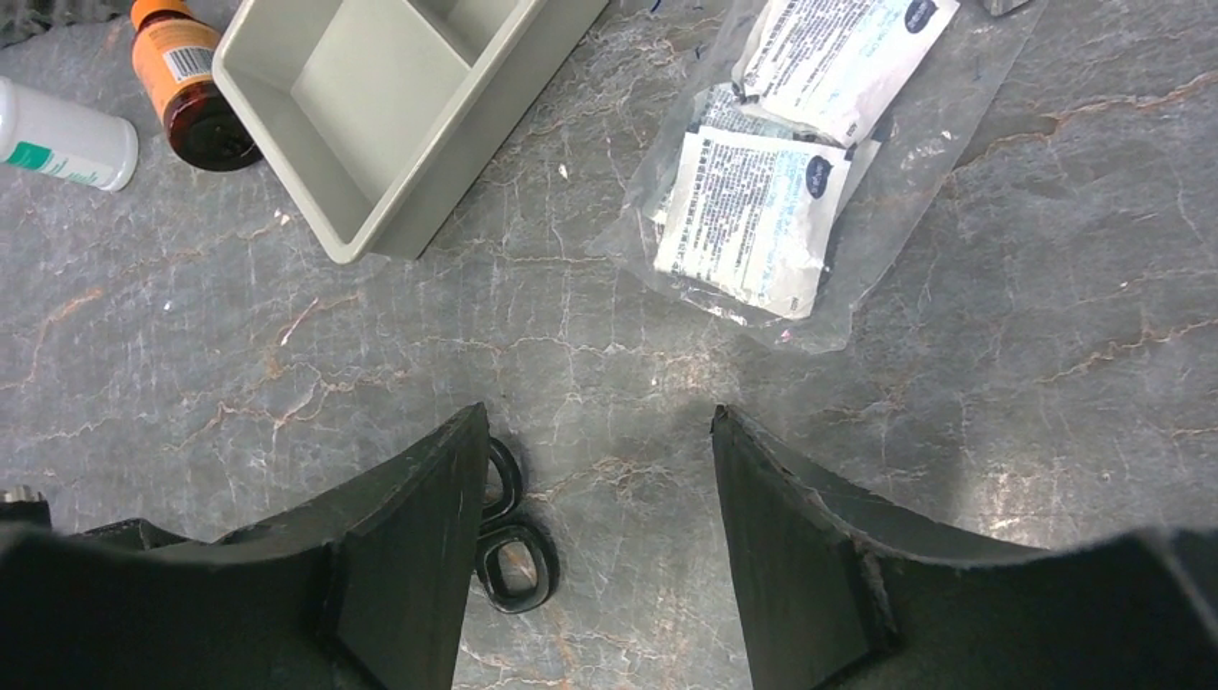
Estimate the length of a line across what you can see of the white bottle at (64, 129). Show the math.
Actual span ≈ 4.3 cm
Opposite edges: (49, 174), (74, 104)
Span in pixels = √((74 − 49)² + (174 − 104)²) = 74 px
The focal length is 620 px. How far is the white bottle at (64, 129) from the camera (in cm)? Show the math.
Distance from the camera = focal length × actual span / span in pixels = 620 × 4.3 / 74 = 36.0 cm
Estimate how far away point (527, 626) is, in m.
0.22
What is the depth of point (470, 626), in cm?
23.5
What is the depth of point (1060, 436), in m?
0.15
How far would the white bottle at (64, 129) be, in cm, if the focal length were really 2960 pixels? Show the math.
Distance from the camera = focal length × actual span / span in pixels = 2960 × 4.3 / 74 = 172.0 cm
